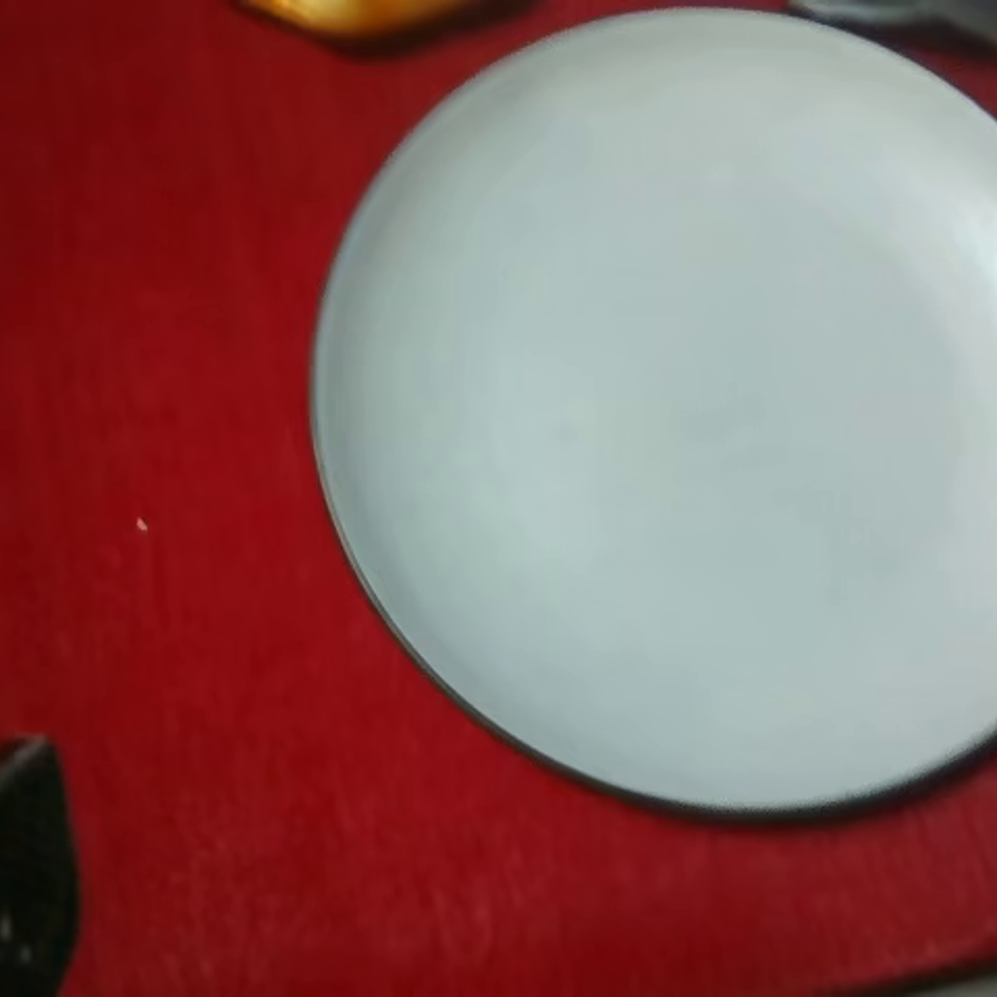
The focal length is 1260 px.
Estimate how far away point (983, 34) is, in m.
0.385
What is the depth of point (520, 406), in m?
0.345
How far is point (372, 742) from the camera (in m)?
0.327
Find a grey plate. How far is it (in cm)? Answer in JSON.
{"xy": [713, 395], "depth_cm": 35.1}
